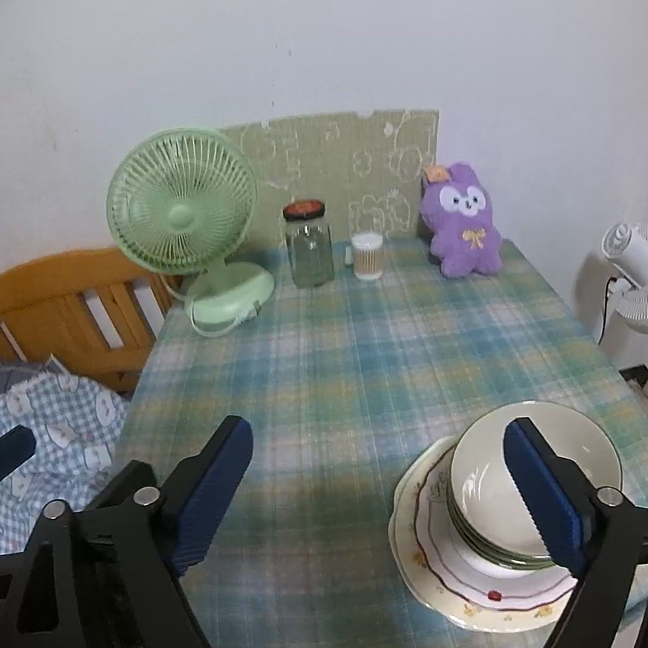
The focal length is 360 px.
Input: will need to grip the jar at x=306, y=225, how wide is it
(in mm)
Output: 73 millimeters
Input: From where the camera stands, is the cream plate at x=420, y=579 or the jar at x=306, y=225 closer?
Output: the cream plate
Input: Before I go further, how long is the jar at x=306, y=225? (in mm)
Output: 151 millimeters
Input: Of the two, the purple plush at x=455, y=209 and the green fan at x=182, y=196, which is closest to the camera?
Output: the green fan
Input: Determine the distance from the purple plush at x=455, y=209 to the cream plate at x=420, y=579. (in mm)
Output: 559 millimeters
